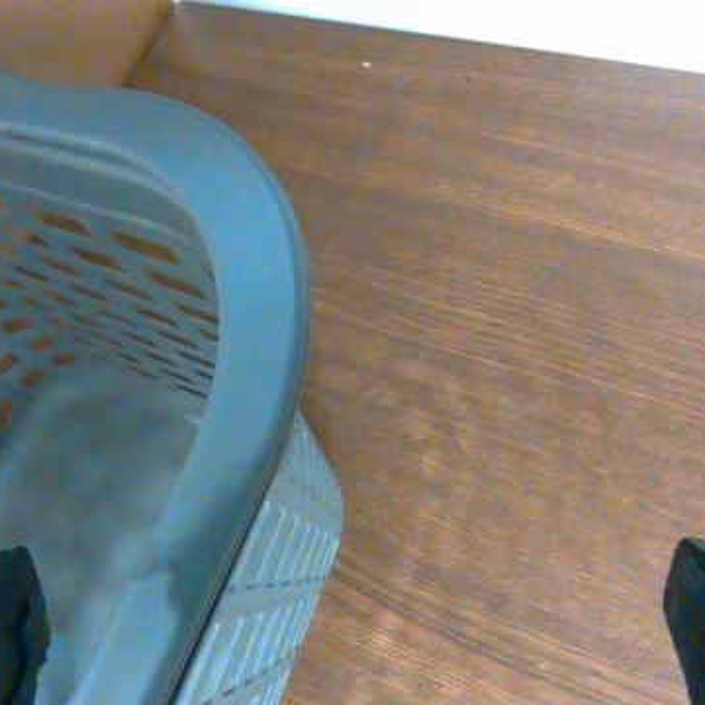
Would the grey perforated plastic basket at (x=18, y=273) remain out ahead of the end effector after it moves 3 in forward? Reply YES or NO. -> YES
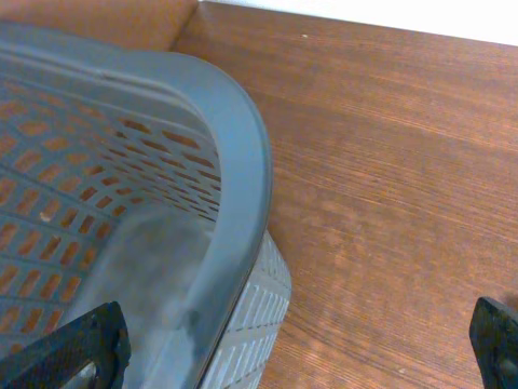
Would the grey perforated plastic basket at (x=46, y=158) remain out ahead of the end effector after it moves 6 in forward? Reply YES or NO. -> YES
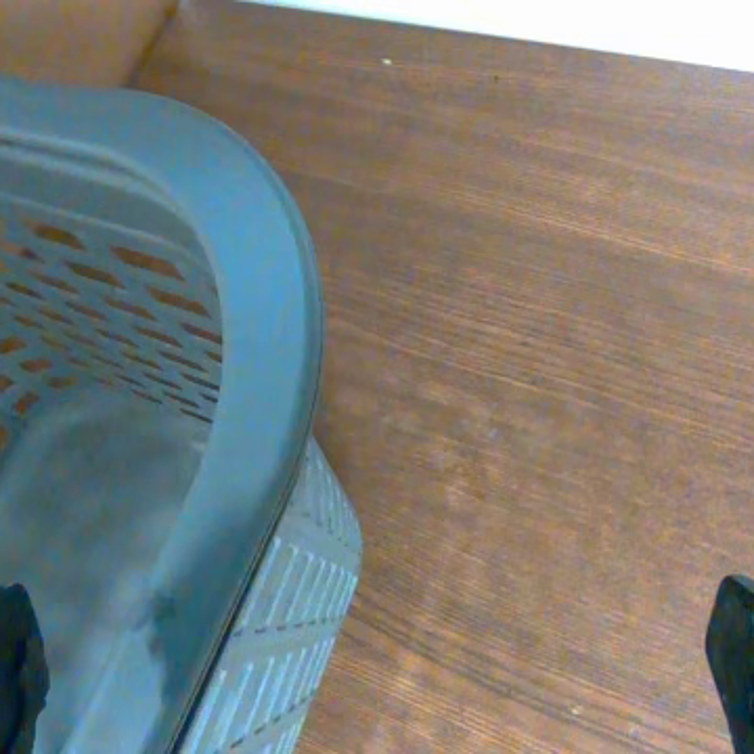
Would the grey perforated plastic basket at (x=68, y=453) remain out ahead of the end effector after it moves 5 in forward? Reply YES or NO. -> YES
